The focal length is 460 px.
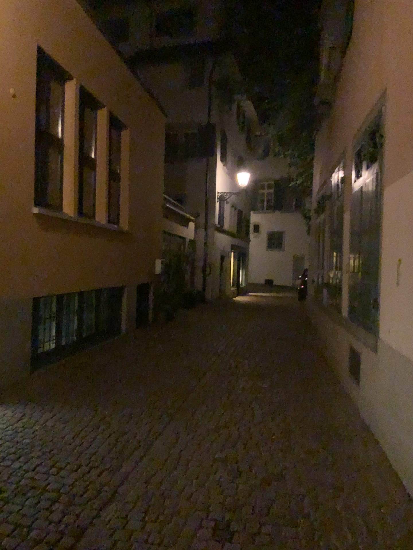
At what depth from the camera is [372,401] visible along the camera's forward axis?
407 cm

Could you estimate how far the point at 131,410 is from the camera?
183 inches

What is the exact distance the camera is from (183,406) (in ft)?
15.9

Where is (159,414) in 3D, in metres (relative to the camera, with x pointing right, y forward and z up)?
(-0.46, 4.57, -1.45)

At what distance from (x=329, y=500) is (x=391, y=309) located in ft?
5.10

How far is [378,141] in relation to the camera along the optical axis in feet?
13.5

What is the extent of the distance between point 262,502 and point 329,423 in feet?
5.18

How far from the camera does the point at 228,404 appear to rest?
4914mm

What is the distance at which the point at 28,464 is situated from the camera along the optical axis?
337cm

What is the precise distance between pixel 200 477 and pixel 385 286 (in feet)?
7.09

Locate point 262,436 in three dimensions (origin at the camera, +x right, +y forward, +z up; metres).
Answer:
(0.50, 4.02, -1.47)

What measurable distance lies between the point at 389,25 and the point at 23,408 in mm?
4735

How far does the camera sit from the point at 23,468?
3299 mm

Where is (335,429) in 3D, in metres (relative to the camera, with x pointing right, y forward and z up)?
(1.17, 4.14, -1.45)

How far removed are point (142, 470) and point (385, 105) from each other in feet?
11.6

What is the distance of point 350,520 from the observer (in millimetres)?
2746

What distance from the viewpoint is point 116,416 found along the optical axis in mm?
4445
